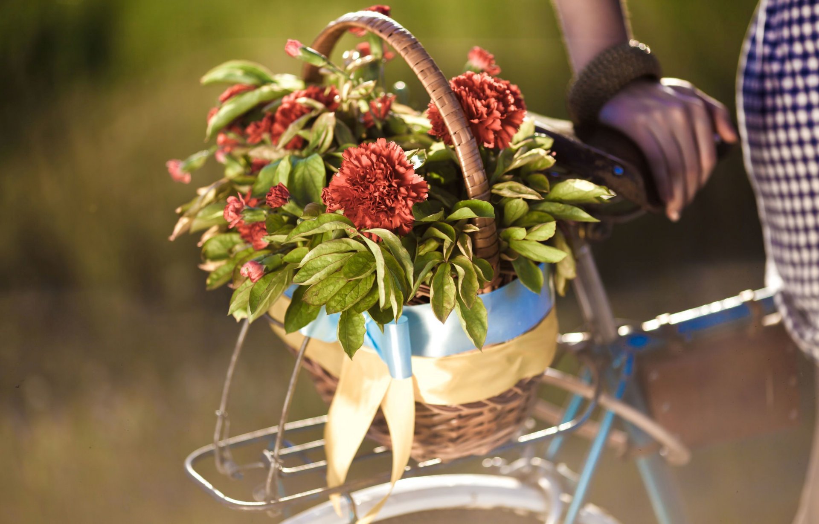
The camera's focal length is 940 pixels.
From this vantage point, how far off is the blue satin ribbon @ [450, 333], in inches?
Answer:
28.8
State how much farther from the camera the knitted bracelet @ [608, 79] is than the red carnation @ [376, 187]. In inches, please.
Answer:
7.7
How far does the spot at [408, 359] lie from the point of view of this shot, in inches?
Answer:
28.6
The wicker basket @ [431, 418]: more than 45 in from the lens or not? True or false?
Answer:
false
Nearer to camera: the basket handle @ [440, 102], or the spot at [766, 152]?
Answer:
basket handle @ [440, 102]
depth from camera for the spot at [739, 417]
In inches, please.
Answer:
39.5
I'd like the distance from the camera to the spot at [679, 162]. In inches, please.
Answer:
33.7
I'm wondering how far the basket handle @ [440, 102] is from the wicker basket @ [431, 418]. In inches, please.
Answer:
10.3
